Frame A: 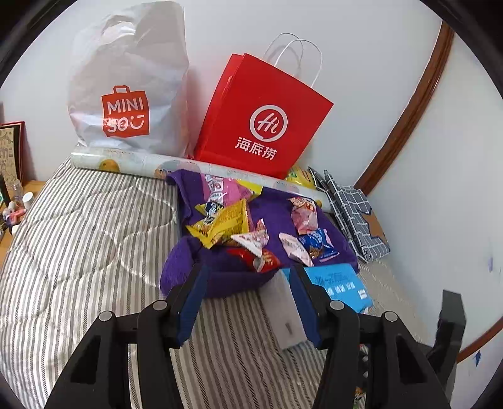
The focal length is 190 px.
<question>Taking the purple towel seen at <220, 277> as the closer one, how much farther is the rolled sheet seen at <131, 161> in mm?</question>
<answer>Approx. 85 millimetres.</answer>
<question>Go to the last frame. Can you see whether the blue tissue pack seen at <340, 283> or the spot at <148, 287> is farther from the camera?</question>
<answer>The blue tissue pack seen at <340, 283>.</answer>
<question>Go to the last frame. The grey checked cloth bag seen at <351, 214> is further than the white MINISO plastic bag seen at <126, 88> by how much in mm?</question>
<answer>Approx. 264 millimetres.</answer>
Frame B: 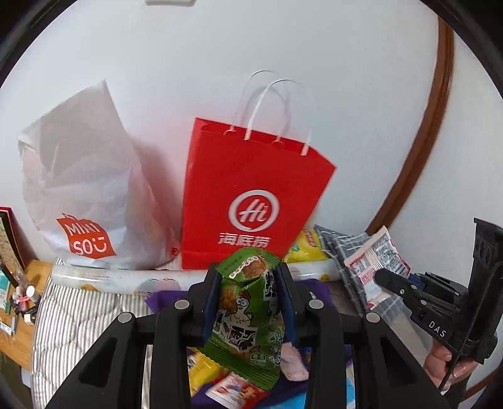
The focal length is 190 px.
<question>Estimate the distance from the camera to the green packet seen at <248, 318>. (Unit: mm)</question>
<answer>Approx. 92 millimetres.</answer>
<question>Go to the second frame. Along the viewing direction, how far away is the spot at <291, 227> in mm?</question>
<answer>Approx. 365 millimetres.</answer>
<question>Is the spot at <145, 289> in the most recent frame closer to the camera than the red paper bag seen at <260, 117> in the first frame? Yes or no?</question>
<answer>Yes.</answer>
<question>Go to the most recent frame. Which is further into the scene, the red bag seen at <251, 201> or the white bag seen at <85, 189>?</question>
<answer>The red bag.</answer>
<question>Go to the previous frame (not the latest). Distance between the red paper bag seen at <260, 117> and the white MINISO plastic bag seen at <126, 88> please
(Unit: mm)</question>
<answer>Approx. 263 millimetres.</answer>
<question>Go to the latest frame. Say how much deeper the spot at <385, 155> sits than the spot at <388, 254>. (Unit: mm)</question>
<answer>Approx. 293 millimetres.</answer>
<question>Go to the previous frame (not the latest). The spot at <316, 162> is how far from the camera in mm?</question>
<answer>Approx. 623 millimetres.</answer>
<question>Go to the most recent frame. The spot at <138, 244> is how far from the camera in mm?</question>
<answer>Approx. 269 millimetres.</answer>
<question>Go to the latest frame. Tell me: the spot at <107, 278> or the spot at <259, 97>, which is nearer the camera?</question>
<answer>The spot at <107, 278>.</answer>
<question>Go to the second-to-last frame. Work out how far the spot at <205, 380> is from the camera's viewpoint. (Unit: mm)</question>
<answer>Approx. 131 millimetres.</answer>
